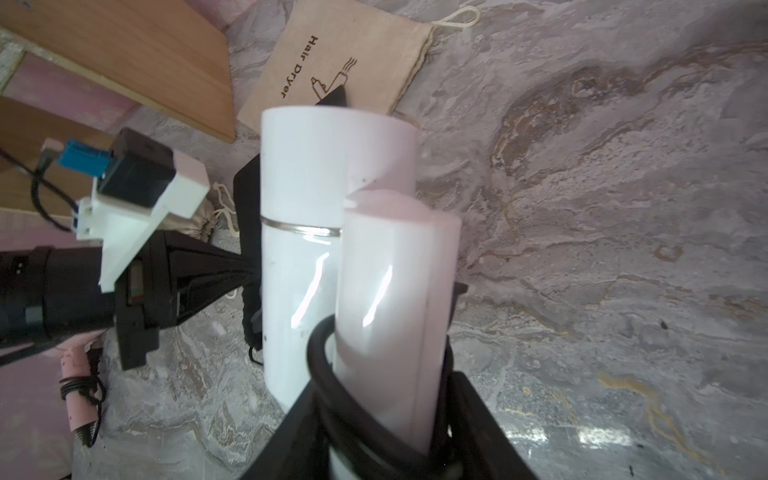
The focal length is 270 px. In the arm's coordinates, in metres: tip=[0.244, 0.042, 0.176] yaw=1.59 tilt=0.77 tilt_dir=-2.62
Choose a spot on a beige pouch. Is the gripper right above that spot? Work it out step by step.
Beige pouch: pixel (358, 47)
Where the gripper would land: (465, 331)
Offset right in the image ~ -0.112 m
Offset up in the image ~ 0.313 m
Image right, in the arm's axes = (cos(yaw), sin(yaw)) = (cos(1.59), sin(1.59)) = (-0.019, 1.000)
Image up, in the arm's axes = (-sin(yaw), cos(yaw)) = (-1.000, -0.019)
Move = offset right * image right + offset up * image up = -0.112 * (-0.019, 1.000) + 0.313 * (-1.000, -0.019) = (-0.311, -0.118) m
Goal = tip + move = (0.244, 0.042) + (-0.311, -0.118) = (-0.067, -0.076) m
Distance to move = sqrt((-0.311)**2 + (-0.118)**2) = 0.333 m
Lined up (within 0.02 m)? 0.333 >= 0.02, so no
